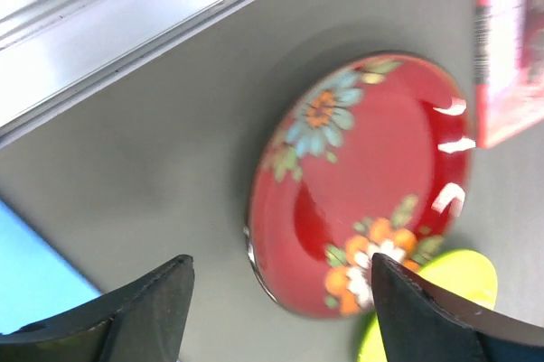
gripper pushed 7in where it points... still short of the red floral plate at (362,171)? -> No
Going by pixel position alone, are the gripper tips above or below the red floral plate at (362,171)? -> Below
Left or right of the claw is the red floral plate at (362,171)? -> Right
